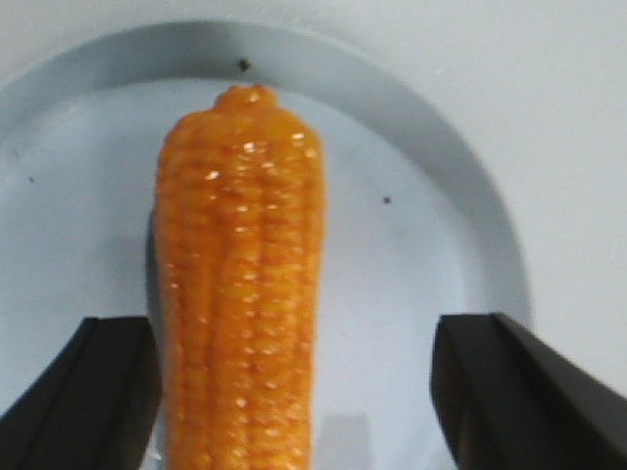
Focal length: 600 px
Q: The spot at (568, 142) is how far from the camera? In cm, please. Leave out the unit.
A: 19.9
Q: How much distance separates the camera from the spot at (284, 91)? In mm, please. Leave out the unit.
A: 179
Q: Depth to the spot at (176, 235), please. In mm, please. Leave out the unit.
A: 140
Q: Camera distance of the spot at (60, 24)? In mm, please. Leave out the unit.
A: 165
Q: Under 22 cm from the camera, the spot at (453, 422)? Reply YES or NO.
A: YES.
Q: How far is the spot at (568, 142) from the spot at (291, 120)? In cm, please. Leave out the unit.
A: 10.4
